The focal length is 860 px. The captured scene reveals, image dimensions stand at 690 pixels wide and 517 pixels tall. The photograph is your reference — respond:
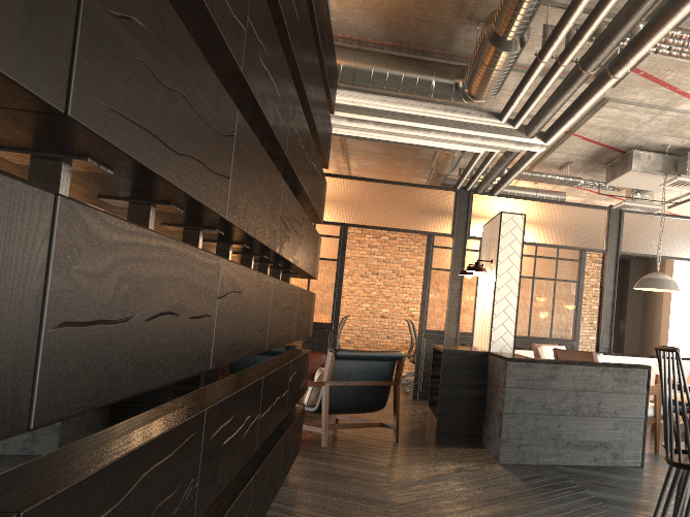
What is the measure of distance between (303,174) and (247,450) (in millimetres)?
1590

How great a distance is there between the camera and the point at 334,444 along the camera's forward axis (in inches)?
297

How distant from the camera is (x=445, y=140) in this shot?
8.06 meters

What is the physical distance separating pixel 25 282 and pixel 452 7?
4961 mm

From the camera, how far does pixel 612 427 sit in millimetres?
6620

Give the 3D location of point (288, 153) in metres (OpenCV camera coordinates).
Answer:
(-0.20, -0.42, 3.78)

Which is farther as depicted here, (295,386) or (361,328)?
(361,328)

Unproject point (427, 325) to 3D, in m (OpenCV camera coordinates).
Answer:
(1.05, 0.90, 11.94)

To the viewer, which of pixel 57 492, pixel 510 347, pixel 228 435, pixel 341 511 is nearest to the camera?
pixel 57 492

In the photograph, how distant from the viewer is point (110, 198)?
2207mm

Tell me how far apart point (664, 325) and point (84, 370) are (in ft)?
47.4

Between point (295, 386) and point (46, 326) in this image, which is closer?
point (46, 326)

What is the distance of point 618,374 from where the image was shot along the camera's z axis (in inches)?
262

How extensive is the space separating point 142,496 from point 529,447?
520cm

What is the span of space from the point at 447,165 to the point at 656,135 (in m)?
2.35

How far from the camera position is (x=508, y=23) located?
4.95m

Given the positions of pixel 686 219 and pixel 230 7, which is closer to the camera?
pixel 230 7

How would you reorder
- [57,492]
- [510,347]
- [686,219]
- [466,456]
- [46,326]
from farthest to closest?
1. [686,219]
2. [510,347]
3. [466,456]
4. [57,492]
5. [46,326]

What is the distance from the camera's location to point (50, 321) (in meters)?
1.26

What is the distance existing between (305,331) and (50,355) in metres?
4.40

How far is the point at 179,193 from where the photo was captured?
6.50 ft

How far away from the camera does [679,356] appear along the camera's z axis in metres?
3.84

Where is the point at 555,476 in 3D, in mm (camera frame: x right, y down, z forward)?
(1447, 1587, 6135)
